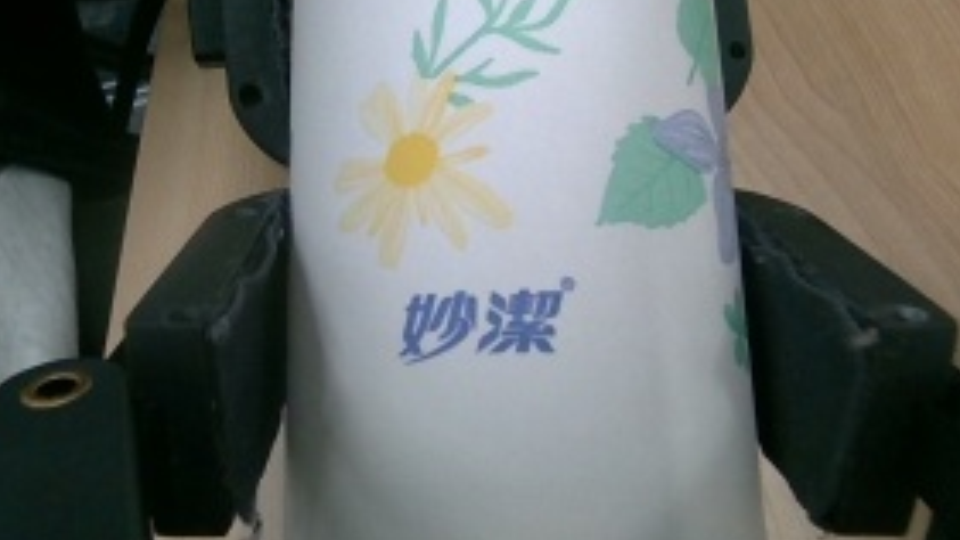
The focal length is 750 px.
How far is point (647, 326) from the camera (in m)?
0.07
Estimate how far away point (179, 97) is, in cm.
31.8
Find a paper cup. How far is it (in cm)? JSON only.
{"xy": [520, 428], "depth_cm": 6.7}
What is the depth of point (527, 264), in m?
0.07
